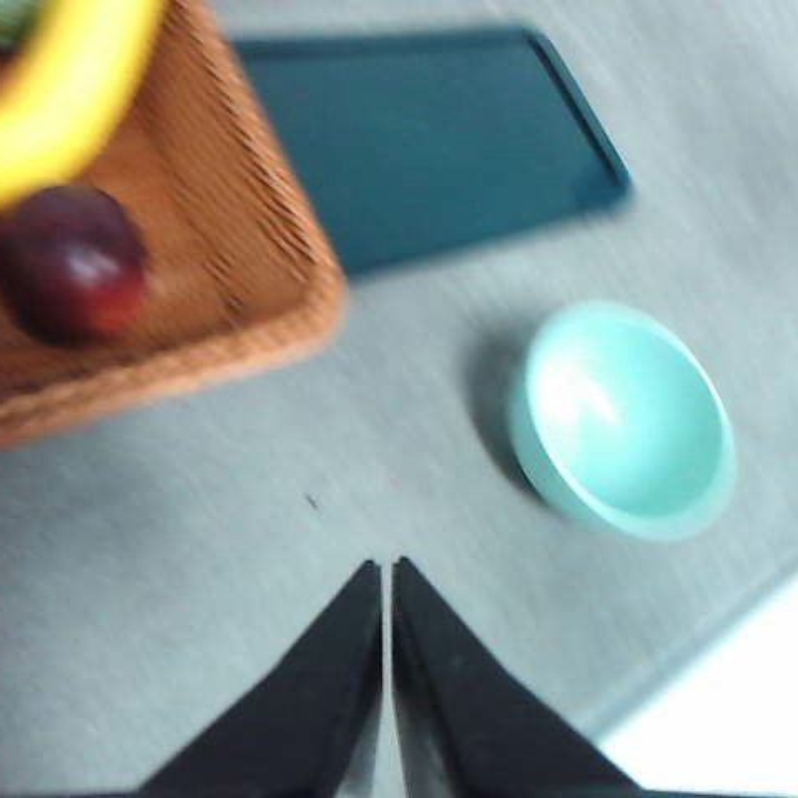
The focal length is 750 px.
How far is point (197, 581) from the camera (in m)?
0.32
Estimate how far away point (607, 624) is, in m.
0.39
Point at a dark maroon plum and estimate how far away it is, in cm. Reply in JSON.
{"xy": [70, 256], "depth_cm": 28.2}
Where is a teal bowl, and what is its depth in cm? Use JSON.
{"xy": [620, 436], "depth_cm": 44.0}
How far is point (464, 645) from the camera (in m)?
0.09
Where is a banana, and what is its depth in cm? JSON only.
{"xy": [52, 112], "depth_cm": 31.8}
